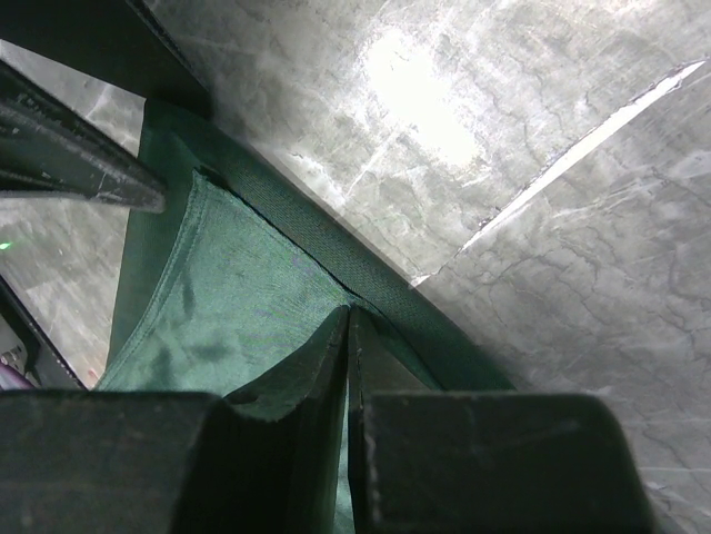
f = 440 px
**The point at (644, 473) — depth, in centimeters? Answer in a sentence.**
The distance from the camera to the point at (644, 473) is 11.8 cm.

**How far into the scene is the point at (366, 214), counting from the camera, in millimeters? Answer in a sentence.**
Looking through the camera, the point at (366, 214) is about 136 mm away.

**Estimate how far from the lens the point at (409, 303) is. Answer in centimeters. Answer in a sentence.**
The point at (409, 303) is at a depth of 13.6 cm.

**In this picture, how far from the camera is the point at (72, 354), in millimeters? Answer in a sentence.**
The z-distance from the camera to the point at (72, 354) is 326 mm.

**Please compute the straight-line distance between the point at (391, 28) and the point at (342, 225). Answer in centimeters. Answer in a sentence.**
The distance of the point at (391, 28) from the point at (342, 225) is about 5.9 cm.

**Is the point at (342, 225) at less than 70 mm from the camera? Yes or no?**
No

